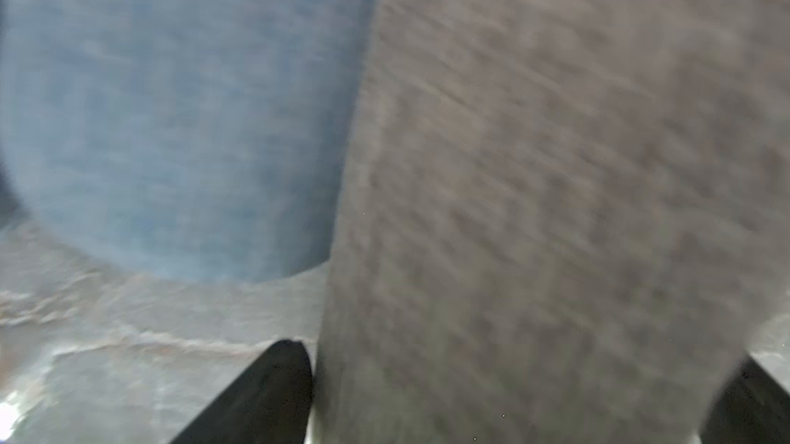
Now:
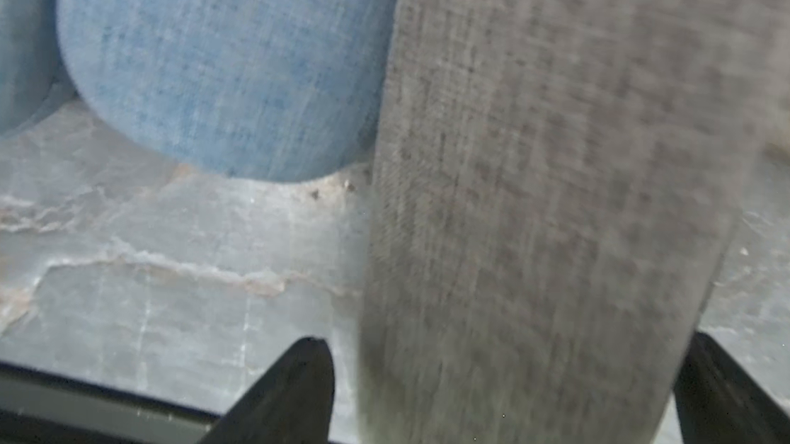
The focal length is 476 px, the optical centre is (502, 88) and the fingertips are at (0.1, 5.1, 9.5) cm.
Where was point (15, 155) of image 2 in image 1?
[3, 250]
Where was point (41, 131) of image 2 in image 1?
[24, 227]
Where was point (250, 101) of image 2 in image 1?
[217, 215]
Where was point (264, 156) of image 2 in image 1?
[238, 265]
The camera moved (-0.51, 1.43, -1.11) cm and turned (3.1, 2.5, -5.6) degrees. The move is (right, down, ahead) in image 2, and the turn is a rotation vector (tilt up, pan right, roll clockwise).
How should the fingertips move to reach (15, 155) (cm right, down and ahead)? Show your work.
Same point in image 1: (3, 250)
Lens distortion: small
With the camera's turn undone = (3, 250) rotated by (-3.1, -2.5, 5.6) degrees = (-68, 234)
Disparity in x = -68 - 15 = -83 px
Pixels from centre = -68 - 502 = -570 px
Depth = (focal length * move right - pixels from centre * move ahead) / disparity = (476 * (-0.51) - (-570) * (-1.11)) / (-83) = (-242.76 - 632.7) / (-83) = -875.46 / (-83) = 10.5 cm
Right of the camera = (x - centre x) * depth / focal length = (15 - 502) * 10.5 / 476 = -10.7 cm
Down from the camera = (y - centre y) * depth / focal length = (155 - 88) * 10.5 / 476 = 1.5 cm
Offset = (right, down, depth) - fingertips = (-10.7, 1.5, 10.5) - (0.1, 5.1, 9.5) = (-10.8, -3.6, 1.0) cm
Between the fingers? no
